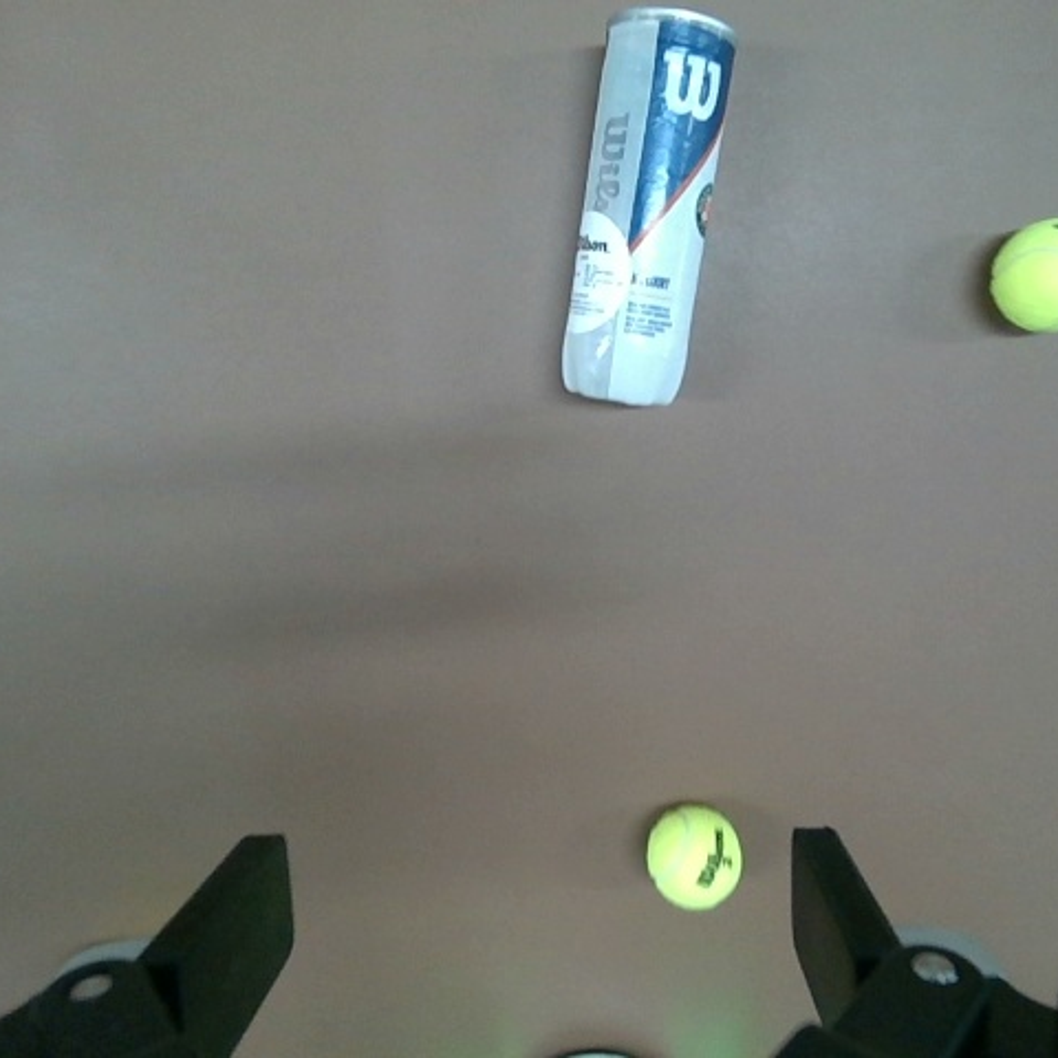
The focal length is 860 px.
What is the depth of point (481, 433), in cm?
57.0
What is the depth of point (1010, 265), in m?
0.510
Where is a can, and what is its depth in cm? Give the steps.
Location: (646, 203)
Endpoints: (584, 196), (708, 215)
Apparent size = √((708 − 584)² + (215 − 196)²) = 125 px
Real size ≈ 7.2 cm
Depth = focal length × real size ÷ apparent size = 860 × 7.2 ÷ 125 = 49.5 cm
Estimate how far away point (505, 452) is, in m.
0.574
